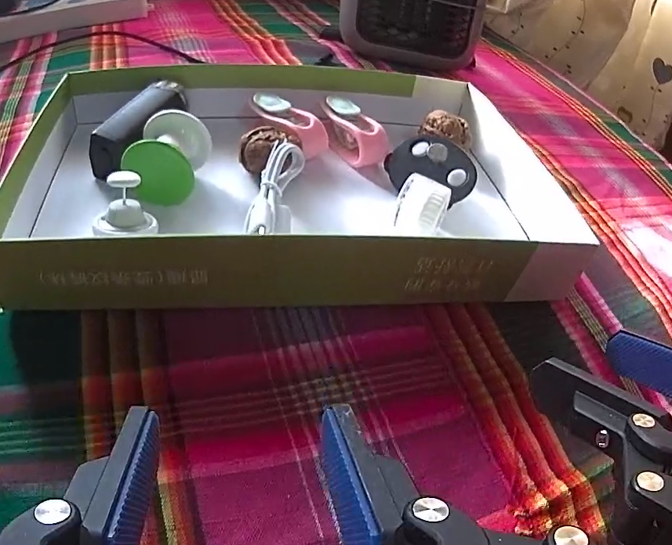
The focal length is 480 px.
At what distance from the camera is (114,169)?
0.670 ft

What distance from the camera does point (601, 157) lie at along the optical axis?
13.44 inches

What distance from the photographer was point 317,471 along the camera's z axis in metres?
0.137

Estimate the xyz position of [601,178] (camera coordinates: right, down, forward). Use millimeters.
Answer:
(197, -68, 312)

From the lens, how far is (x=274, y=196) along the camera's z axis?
0.641 feet

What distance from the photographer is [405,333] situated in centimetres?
18.0

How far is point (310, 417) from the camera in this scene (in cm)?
14.9

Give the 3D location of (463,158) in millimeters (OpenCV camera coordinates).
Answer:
(65, -56, 232)

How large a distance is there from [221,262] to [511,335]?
0.120 m

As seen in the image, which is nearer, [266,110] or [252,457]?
[252,457]

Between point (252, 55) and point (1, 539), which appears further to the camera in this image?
point (252, 55)

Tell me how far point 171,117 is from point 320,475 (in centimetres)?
16.1

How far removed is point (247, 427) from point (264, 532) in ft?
0.113

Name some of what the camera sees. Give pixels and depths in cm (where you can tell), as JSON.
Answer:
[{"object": "green spool", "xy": [161, 166], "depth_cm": 18.9}, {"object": "white cable", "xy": [270, 185]}, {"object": "shallow box", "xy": [278, 276], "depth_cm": 16.2}]

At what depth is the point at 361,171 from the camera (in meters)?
0.247

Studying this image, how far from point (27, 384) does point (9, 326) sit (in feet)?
0.094

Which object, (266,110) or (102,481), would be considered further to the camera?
(266,110)

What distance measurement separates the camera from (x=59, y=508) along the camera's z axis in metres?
0.066
